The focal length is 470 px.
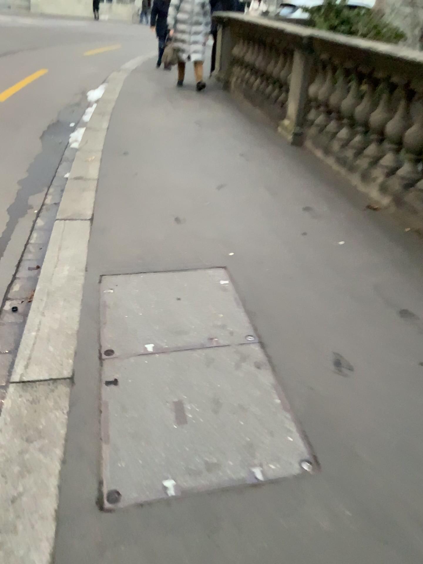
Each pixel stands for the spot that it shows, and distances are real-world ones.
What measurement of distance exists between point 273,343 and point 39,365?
40.3 inches

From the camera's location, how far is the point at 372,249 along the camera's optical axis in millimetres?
2998

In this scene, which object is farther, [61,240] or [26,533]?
[61,240]

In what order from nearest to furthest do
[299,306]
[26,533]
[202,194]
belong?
1. [26,533]
2. [299,306]
3. [202,194]

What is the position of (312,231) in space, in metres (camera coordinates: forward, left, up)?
(3.19, -0.70, 0.31)

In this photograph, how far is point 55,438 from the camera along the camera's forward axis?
1.64 m

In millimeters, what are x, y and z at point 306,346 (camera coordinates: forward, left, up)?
(2133, -438, -321)

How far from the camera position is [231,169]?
165 inches

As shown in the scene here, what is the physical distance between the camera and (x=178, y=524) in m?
1.38

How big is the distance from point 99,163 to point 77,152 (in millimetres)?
484

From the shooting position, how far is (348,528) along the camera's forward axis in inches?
54.8

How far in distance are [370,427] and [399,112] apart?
261 centimetres

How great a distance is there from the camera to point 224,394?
6.09ft

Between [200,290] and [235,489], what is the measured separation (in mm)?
1175

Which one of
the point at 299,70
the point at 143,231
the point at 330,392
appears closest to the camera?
the point at 330,392

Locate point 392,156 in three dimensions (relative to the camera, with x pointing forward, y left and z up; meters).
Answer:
(3.54, -1.38, 0.91)

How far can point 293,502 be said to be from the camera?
1.47 metres

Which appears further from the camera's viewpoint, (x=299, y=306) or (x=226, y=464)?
(x=299, y=306)

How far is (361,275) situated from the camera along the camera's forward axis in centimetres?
270

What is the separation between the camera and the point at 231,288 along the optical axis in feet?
8.30

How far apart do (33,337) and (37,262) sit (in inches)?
32.7

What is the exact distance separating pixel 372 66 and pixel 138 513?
3516 millimetres

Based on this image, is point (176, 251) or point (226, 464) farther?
point (176, 251)
